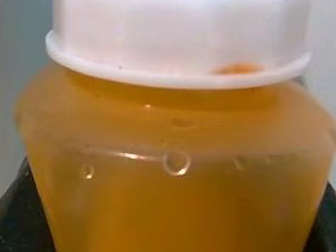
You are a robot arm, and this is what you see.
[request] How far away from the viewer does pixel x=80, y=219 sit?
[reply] I'd say 2.4 inches.
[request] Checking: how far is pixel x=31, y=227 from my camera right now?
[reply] 2.4 inches or so.
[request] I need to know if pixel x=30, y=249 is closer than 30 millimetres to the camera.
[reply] Nope.
